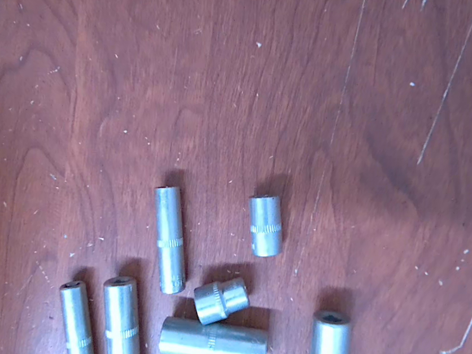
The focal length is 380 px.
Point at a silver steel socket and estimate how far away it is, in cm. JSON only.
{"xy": [219, 345], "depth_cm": 16.4}
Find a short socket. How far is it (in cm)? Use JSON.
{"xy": [223, 296], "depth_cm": 16.4}
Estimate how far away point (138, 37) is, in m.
0.17
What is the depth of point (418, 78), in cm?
15.9
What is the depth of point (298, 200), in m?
0.17
